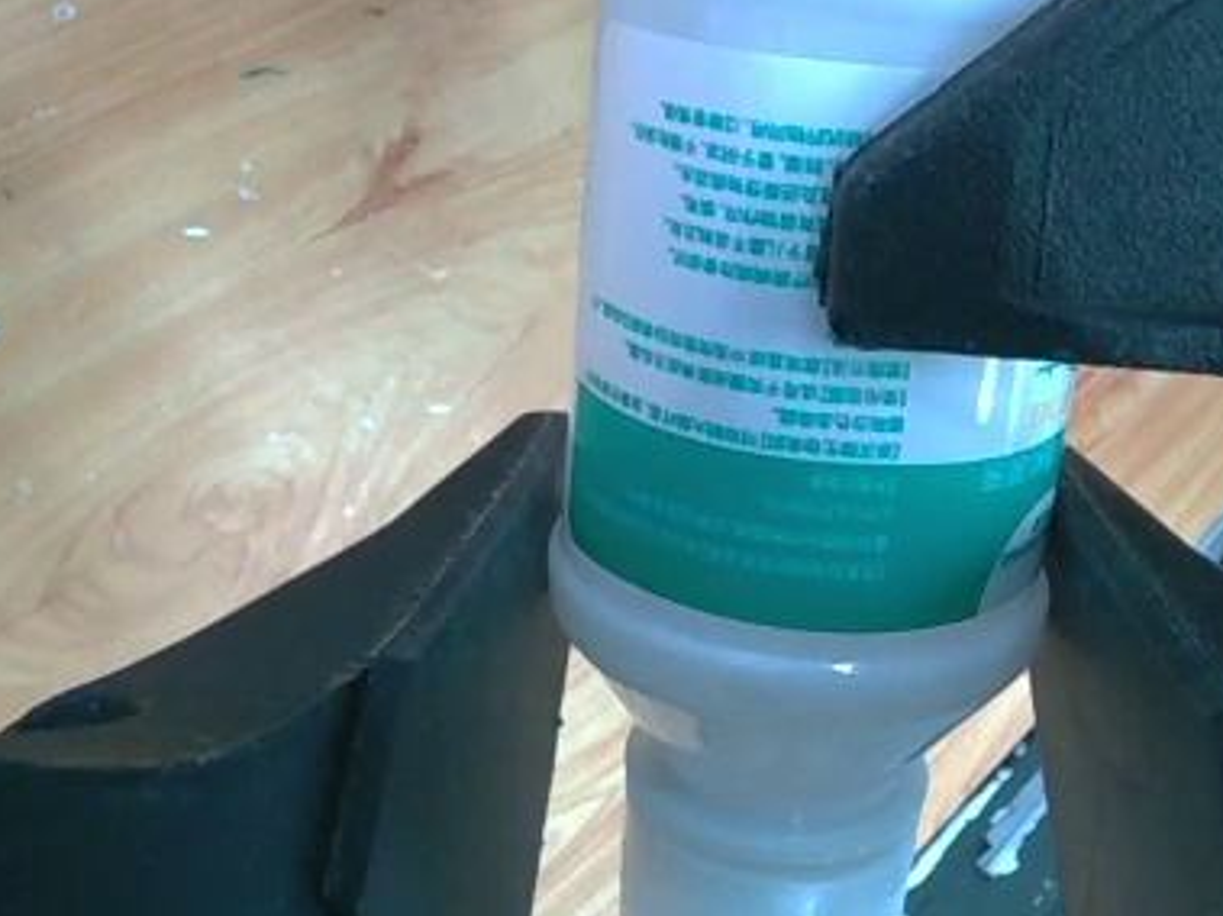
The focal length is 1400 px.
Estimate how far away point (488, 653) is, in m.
0.100
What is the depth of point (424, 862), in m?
0.084
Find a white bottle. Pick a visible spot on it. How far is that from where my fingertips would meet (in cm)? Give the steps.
Where the fingertips would meet: pixel (798, 465), depth ≈ 14.9 cm
White bottle: pixel (814, 478), depth ≈ 10.5 cm
Forward = object depth - fingertip depth = 10.5 - 14.9 = -4.4 cm
Right of the fingertips ≈ 0.1 cm
Down from the fingertips ≈ -0.4 cm
Total distance = sqrt(forward^2 + right^2 + down^2) = sqrt((-4.4)^2 + 0.1^2 + (-0.4)^2) = 4.4 cm
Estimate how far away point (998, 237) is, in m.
0.094
